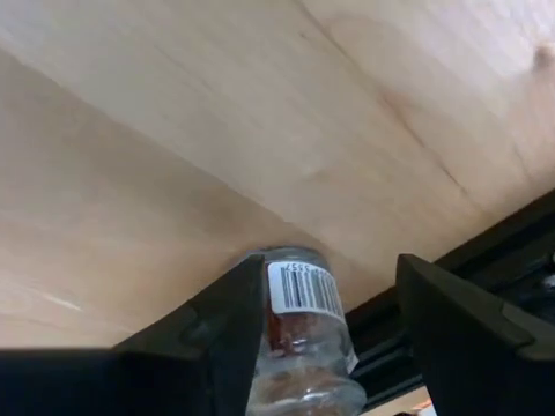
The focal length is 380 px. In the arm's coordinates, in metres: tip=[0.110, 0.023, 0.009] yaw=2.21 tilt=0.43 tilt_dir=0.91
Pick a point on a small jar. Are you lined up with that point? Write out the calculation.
Small jar: pixel (305, 386)
Spot straight below the gripper: (324, 218)
Error right in the image ≈ -0.012 m
Error up in the image ≈ -0.017 m
Image right, in the arm's axes = (cos(yaw), sin(yaw)) = (cos(2.21), sin(2.21)) = (-0.597, 0.803)
Image up, in the arm's axes = (-sin(yaw), cos(yaw)) = (-0.803, -0.597)
Move = error right × image right + error up × image up = -0.012 × (-0.597, 0.803) + (-0.017) × (-0.803, -0.597) = (0.021, 0.001) m
Target = tip + move = (0.110, 0.023) + (0.021, 0.001) = (0.131, 0.024) m
Length of the move = √(0.021² + 0.001²) = 0.021 m
Lined up (within 0.02 m)? 0.021 ≥ 0.02, so no
